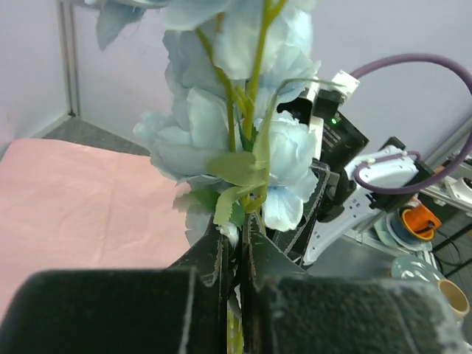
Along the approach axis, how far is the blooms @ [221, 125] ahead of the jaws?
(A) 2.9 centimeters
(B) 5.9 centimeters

(A)

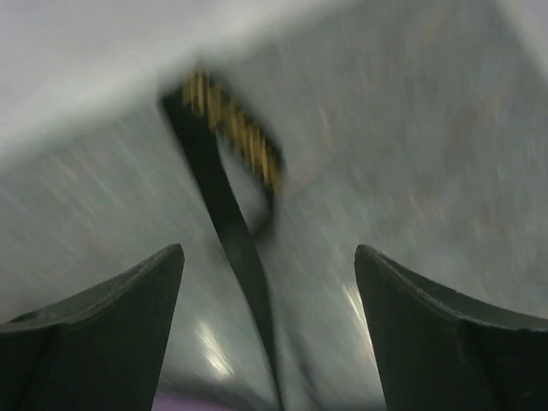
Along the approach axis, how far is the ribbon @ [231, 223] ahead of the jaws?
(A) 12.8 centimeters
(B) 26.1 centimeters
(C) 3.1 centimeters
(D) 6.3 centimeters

(A)

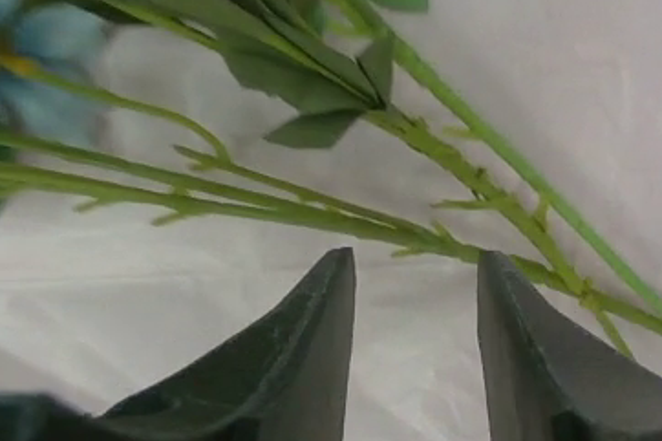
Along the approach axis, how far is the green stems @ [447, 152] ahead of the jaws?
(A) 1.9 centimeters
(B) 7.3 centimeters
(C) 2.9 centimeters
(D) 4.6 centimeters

(B)

